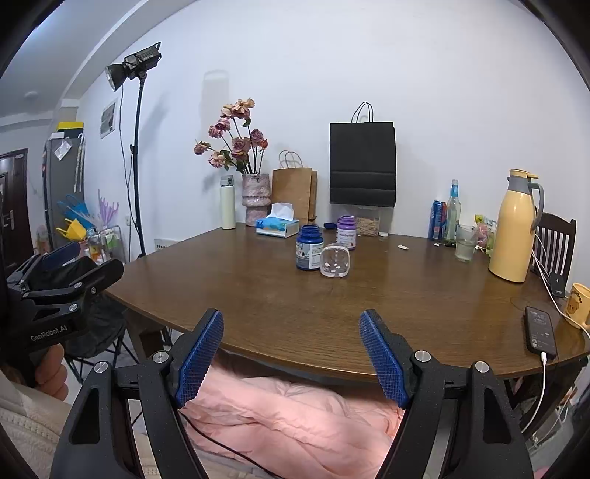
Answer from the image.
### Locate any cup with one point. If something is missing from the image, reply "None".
(335, 261)

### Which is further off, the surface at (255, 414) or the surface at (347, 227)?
surface at (347, 227)

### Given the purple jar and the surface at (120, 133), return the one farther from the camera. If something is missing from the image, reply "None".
surface at (120, 133)

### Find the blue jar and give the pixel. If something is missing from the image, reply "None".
(309, 252)

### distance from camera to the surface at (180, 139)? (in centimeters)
115.0

